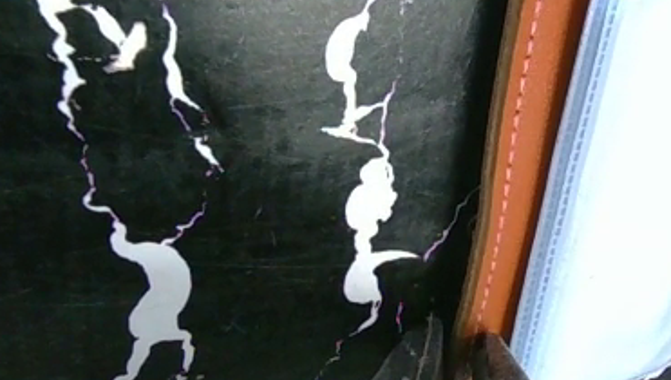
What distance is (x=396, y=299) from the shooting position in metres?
0.138

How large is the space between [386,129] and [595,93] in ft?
0.104

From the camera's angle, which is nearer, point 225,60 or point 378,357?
point 225,60

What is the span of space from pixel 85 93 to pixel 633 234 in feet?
0.306

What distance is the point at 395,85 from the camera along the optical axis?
114 millimetres

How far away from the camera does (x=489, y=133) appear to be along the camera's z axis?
0.118m

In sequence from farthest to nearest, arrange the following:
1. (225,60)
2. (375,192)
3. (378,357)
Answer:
(378,357) → (375,192) → (225,60)

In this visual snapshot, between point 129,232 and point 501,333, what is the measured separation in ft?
0.222

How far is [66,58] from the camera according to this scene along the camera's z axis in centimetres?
9.3

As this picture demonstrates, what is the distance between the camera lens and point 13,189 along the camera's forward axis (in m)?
0.099

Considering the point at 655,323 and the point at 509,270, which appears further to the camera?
the point at 655,323

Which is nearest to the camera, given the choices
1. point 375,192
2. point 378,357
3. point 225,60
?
point 225,60

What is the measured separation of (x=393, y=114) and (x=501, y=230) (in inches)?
1.04

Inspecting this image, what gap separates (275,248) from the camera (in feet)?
0.395

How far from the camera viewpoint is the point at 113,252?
109 mm

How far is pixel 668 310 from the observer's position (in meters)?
0.156

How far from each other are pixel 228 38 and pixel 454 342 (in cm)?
7.2

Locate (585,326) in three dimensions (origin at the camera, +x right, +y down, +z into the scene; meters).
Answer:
(0.048, 0.026, 0.143)

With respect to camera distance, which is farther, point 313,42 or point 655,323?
point 655,323

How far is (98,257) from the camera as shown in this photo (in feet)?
0.357

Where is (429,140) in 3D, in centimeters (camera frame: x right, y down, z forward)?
(1.5, -0.8, 12.2)

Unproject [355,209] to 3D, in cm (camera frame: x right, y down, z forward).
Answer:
(0.4, 0.3, 12.3)
